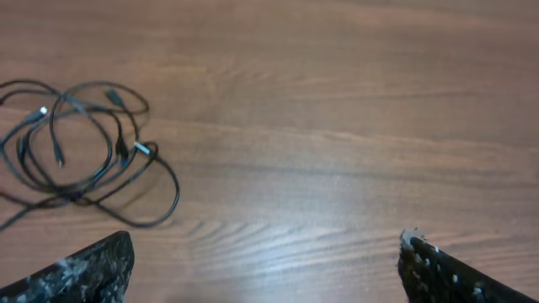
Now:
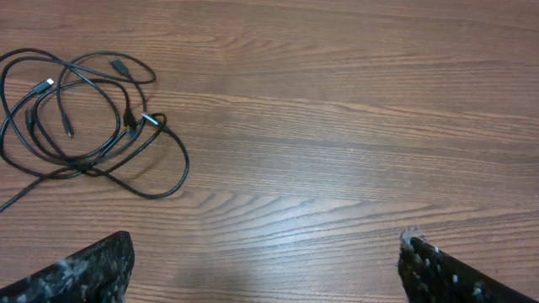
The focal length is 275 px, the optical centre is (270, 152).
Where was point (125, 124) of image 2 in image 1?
[117, 153]
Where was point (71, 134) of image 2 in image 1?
[62, 162]
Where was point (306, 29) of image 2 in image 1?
[294, 62]
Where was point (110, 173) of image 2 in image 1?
[100, 202]
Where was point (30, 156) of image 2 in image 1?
[19, 185]
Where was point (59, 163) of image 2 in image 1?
[48, 192]
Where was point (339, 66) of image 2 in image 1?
[325, 97]
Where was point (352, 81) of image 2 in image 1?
[338, 111]
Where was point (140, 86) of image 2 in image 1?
[133, 115]
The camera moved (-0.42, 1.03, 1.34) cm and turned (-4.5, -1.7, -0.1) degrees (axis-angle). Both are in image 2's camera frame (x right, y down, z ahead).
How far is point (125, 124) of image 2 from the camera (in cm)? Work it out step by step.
Match in image 1: (117, 153)
Lens distortion: small
With the camera's turn undone = (117, 153) rotated by (4.5, 1.7, 0.1) degrees = (127, 131)
Disparity in y = 131 − 124 = 7 px, too small to triangulate
Depth ≈ 40.9 cm
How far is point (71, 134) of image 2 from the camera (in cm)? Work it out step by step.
Match in image 1: (62, 162)
Lens distortion: small
With the camera's turn undone = (62, 162) rotated by (4.5, 1.7, 0.1) degrees = (74, 140)
Disparity in y = 140 − 134 = 6 px, too small to triangulate
Depth ≈ 39.7 cm
